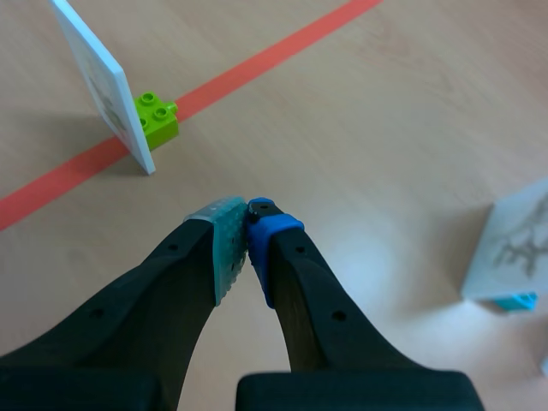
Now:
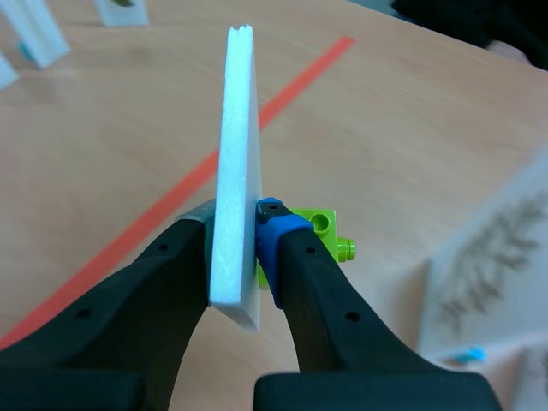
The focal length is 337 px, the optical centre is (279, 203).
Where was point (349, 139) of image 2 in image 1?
[430, 64]
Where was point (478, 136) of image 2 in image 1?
out of view
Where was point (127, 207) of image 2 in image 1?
[183, 79]
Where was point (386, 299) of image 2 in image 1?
[441, 232]
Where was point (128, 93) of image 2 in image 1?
out of view
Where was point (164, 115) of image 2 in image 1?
out of view
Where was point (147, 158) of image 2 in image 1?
[210, 33]
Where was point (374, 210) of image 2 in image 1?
[444, 142]
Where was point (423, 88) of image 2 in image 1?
[521, 28]
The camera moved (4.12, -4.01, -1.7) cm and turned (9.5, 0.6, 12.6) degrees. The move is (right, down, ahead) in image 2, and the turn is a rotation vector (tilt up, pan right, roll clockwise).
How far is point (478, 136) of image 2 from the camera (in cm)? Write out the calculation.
Match in image 1: out of view, so can't triangulate
Depth ≈ 37.3 cm
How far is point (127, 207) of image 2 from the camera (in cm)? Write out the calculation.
Match in image 1: (183, 79)
Lens distortion: small
With the camera's turn undone = (183, 79) rotated by (-9.5, -0.6, -12.6) degrees = (165, 162)
Disparity in y = 162 - 207 = -45 px
Pixels from centre = 162 - 203 = -41 px
Depth = (focal length × move down - pixels from centre × move ahead) / disparity = (337 × (-4.01) - (-41) × (-1.7)) / (-45) = (-1351.37 - 69.7) / (-45) = -1421.07 / (-45) = 31.6 cm
